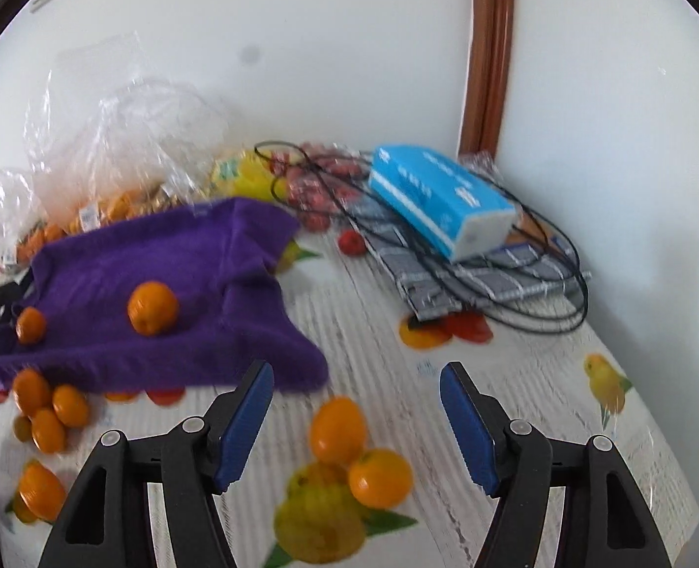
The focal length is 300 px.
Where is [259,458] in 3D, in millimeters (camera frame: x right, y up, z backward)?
(-55, -104, -155)

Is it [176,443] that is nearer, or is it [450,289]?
[176,443]

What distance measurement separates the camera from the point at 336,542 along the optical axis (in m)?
0.117

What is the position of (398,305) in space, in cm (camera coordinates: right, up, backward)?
(4.1, -1.8, -25.1)

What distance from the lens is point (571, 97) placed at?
0.898ft

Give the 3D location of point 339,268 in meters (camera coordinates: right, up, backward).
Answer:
(-0.009, 0.015, -0.286)

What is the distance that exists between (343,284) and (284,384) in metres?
0.109

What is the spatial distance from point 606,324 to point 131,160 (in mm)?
657

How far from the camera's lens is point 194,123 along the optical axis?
0.291 metres

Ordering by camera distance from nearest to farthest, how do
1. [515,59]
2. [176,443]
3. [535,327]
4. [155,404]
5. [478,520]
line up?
[176,443]
[478,520]
[155,404]
[535,327]
[515,59]

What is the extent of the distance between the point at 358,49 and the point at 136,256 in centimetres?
44.5

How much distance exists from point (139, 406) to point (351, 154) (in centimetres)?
40.9

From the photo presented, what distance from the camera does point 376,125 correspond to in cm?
47.9

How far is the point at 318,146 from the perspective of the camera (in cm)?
43.6

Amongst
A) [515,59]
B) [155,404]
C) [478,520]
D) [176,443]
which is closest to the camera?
[176,443]

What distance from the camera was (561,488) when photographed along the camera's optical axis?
0.409ft

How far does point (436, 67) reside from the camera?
41.9 cm

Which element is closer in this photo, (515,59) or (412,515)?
(412,515)

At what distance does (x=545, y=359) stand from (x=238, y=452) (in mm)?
237

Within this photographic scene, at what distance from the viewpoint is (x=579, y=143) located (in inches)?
11.44

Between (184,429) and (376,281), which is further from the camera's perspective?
(376,281)

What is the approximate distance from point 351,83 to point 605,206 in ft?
1.388

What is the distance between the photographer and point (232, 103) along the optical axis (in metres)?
0.399
